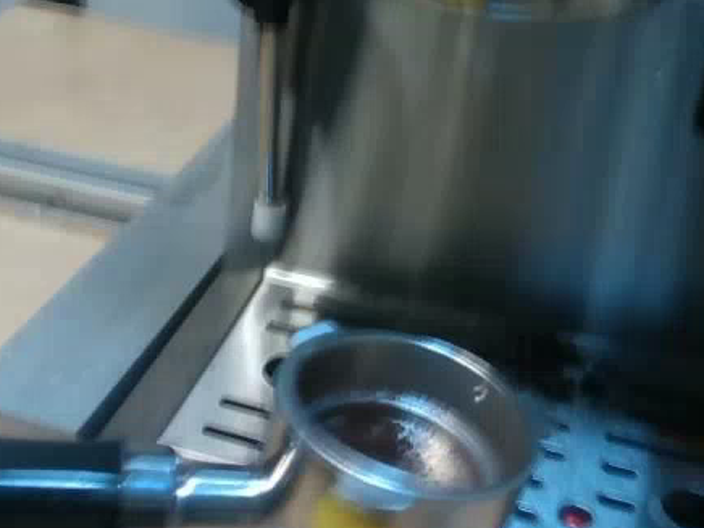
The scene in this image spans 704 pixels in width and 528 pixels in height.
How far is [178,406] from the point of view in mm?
347

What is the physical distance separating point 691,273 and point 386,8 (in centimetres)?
14.7

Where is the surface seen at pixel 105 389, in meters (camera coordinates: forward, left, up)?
(0.358, 0.090, -0.046)

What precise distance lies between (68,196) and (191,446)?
246 millimetres

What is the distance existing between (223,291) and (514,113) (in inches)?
5.52

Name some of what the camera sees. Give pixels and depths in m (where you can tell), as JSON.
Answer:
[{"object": "holder", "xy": [406, 460]}, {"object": "steam pipe", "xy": [272, 97], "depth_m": 0.370}]

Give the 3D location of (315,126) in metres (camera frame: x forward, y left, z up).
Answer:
(0.379, 0.014, 0.052)

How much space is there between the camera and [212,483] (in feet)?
0.694

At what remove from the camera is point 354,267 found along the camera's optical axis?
0.407 metres

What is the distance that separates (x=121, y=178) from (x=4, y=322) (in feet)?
0.350

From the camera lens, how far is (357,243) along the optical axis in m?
0.401

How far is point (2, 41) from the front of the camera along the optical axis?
29.48 inches

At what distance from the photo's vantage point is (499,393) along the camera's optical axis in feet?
0.742

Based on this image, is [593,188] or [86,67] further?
[86,67]

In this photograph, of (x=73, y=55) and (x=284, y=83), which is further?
(x=73, y=55)

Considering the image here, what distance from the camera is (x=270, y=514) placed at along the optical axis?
0.686 ft

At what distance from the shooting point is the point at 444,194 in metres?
0.379

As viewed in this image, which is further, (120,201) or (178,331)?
(120,201)
